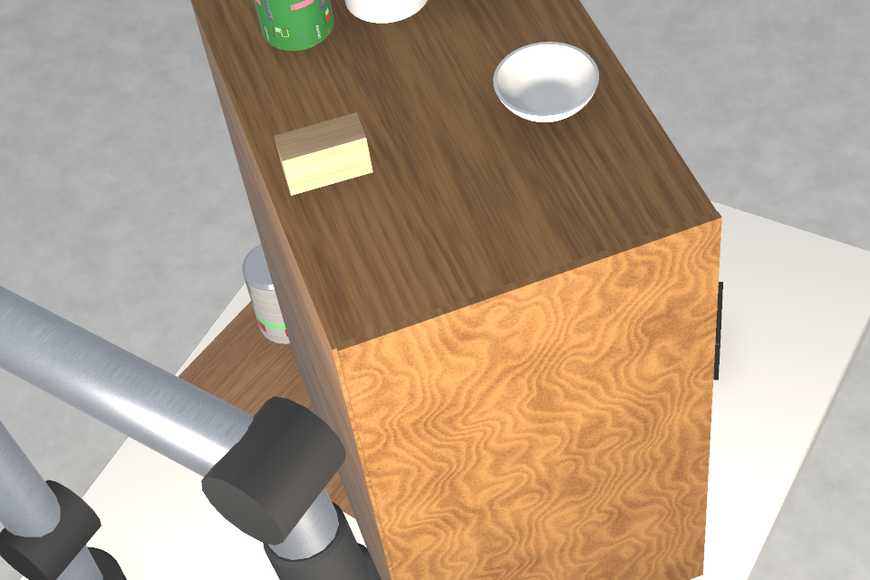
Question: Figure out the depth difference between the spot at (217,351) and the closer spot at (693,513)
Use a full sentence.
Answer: The depth of the spot at (217,351) minus the depth of the spot at (693,513) comes out to 0.35 m.

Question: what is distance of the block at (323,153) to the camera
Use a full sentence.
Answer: The z-distance from the camera to the block at (323,153) is 1.25 m.

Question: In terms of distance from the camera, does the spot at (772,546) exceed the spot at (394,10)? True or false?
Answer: True.

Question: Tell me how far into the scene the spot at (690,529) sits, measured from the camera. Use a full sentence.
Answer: From the viewpoint of this photo, the spot at (690,529) is 1.57 m away.

